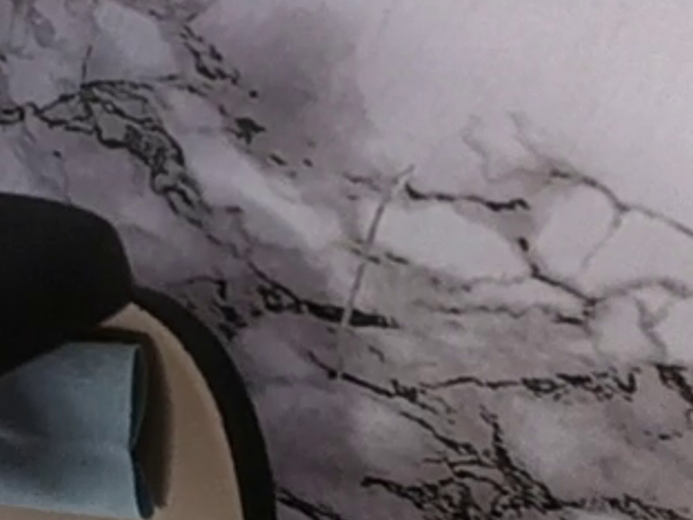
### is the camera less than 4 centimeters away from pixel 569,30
No.

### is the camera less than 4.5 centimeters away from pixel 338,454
No.

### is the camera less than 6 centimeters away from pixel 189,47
No.

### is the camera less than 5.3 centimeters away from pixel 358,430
No.

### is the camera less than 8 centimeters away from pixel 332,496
No.

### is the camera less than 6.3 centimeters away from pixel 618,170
No.

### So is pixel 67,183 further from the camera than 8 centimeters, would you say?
Yes.

